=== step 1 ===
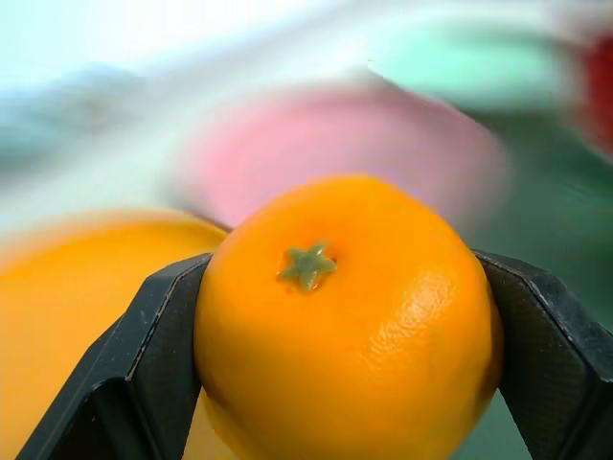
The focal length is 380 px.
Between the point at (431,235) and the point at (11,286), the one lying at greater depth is the point at (11,286).
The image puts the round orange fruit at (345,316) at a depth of 6.9cm.
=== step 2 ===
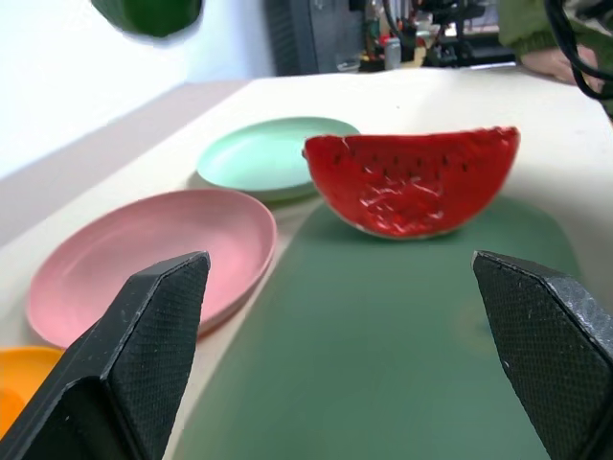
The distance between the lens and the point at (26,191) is 50.0cm.
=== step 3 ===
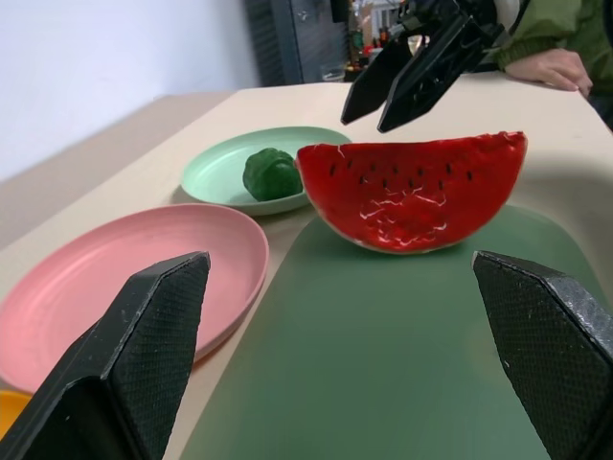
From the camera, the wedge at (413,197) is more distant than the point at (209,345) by 4.5cm.
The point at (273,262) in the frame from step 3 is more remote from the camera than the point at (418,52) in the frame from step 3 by 7.6cm.
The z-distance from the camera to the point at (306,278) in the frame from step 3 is 28.0cm.
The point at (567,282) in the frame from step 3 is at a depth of 7.2cm.
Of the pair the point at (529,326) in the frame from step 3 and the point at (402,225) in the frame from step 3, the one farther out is the point at (402,225) in the frame from step 3.
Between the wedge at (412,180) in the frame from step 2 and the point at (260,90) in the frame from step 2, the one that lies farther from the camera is the point at (260,90) in the frame from step 2.
